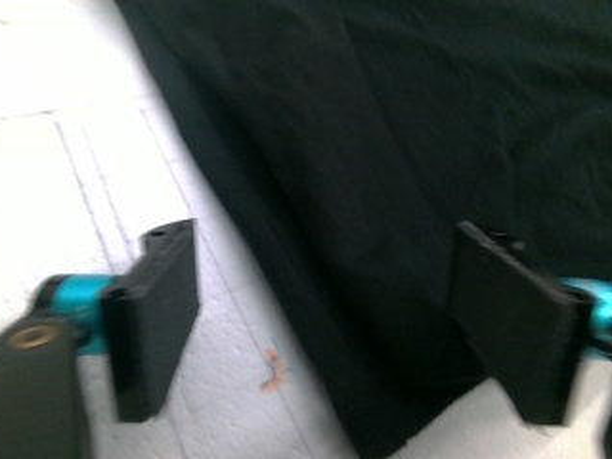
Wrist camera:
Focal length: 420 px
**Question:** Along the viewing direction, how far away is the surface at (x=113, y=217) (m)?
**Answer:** 0.115 m.

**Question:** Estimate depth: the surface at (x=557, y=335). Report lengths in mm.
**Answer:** 68 mm.

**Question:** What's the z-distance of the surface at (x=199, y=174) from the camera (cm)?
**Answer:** 13.1 cm.

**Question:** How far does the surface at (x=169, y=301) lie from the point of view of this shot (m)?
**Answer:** 0.075 m.

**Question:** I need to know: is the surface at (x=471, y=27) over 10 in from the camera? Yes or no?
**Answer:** No.

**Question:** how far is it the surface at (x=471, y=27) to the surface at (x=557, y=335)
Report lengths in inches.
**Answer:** 7.1 in.

